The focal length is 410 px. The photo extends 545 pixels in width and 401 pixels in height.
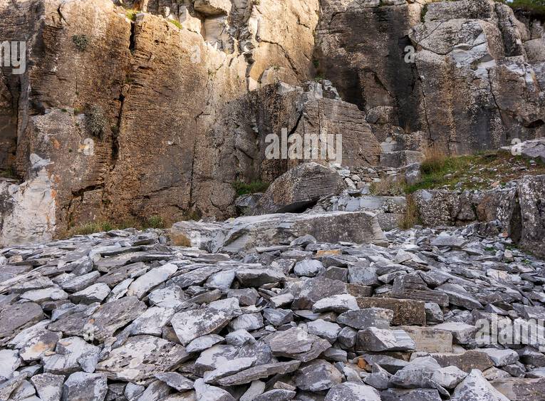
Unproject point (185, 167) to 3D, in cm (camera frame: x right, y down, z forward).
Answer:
(-271, -106, 1328)

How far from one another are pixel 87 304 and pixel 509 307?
14.3 feet

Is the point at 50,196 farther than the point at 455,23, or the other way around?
the point at 455,23

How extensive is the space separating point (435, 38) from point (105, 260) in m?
17.3

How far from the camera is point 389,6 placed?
1870 cm

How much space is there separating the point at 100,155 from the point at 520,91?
1544 cm

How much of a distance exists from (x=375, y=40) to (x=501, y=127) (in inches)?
275

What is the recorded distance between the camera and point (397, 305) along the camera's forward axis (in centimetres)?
381

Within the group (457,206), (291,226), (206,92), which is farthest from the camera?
(206,92)

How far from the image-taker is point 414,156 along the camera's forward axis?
12.8 meters

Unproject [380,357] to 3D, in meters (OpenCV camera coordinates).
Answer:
(0.82, 1.19, 3.13)

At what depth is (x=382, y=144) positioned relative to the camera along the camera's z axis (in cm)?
1737

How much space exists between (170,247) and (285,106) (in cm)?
774

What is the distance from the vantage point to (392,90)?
1822cm

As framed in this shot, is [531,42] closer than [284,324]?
No

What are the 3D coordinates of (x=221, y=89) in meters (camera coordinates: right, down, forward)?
(-1.78, -3.96, 14.62)

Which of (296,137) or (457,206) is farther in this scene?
(296,137)

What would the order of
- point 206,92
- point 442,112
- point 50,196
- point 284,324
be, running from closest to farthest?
point 284,324
point 50,196
point 206,92
point 442,112

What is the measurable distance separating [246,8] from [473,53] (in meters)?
9.89

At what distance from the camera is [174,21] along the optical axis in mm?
13967

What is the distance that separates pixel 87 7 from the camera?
11.6m

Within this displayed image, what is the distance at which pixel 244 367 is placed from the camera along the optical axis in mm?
3000

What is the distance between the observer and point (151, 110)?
12.7m
